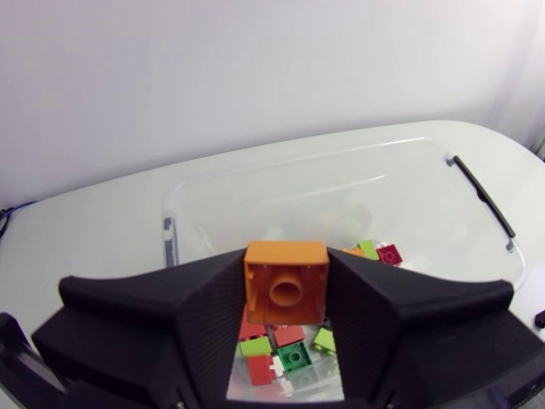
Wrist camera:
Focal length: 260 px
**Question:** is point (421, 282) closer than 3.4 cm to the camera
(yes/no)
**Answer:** no

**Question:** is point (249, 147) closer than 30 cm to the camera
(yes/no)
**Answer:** no

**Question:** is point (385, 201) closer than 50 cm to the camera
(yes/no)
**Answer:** yes

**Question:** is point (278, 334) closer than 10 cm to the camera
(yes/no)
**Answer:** no

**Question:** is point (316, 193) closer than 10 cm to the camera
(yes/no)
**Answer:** no

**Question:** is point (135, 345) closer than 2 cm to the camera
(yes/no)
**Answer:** no

